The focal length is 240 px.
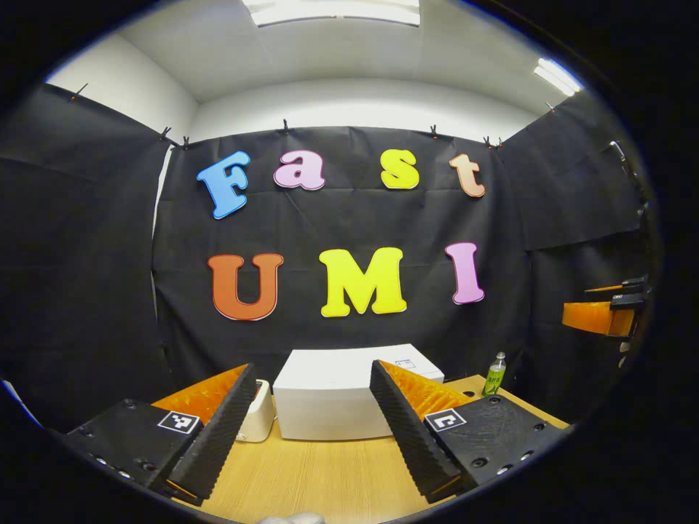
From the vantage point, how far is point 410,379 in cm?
11.8

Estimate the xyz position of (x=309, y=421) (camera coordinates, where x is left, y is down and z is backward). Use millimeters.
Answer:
(79, 433, -429)

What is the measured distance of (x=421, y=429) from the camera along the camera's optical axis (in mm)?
66

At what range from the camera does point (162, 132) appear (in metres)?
0.709

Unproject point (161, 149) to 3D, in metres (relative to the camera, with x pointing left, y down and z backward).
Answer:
(0.878, -0.639, -0.718)

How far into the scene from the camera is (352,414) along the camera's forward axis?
1.442 feet

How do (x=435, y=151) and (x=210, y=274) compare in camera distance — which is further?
(x=435, y=151)

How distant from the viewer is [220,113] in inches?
46.11

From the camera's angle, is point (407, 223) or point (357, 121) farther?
point (357, 121)

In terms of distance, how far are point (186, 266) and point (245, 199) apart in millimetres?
416

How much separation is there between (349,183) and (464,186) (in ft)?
1.931

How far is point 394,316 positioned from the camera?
0.941 m

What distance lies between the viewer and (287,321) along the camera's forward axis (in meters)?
0.863

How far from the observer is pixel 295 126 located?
1.099 m

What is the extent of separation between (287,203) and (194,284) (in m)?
0.555

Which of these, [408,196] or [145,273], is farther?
[408,196]

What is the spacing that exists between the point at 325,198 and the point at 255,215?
306 mm
